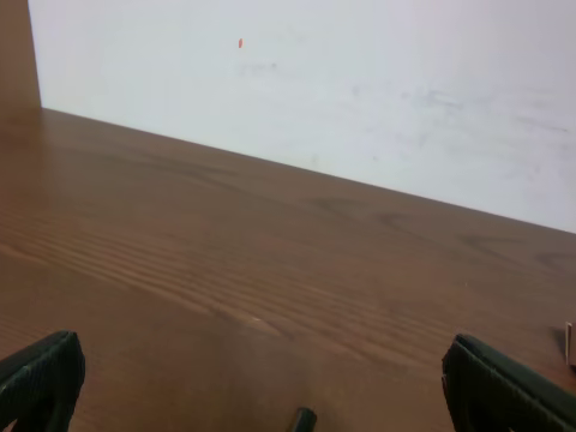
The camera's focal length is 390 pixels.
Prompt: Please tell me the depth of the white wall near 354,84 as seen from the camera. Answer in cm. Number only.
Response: 55.8

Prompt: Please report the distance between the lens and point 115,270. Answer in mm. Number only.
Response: 356

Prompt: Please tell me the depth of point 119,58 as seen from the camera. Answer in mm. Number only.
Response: 615

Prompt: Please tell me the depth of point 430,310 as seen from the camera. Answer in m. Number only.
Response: 0.389

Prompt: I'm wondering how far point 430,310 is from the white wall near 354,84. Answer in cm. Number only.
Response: 32.8

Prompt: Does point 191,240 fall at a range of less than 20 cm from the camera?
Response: Nope.

